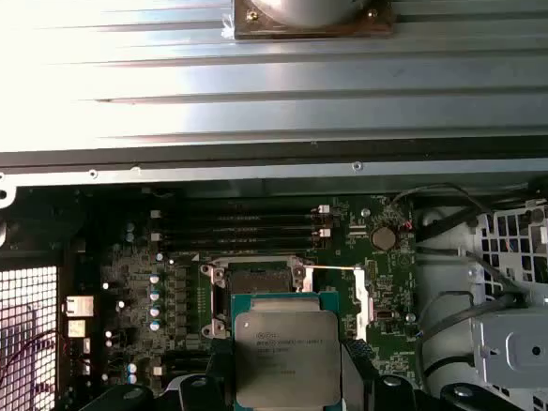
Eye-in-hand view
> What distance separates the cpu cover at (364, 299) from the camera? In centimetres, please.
28.1 centimetres
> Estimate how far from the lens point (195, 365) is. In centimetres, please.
32.2 centimetres
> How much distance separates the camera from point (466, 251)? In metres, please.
0.345 metres
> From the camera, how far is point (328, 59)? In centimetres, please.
36.7 centimetres
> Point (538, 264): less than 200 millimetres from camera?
no
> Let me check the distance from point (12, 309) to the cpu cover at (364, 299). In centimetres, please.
24.9 centimetres
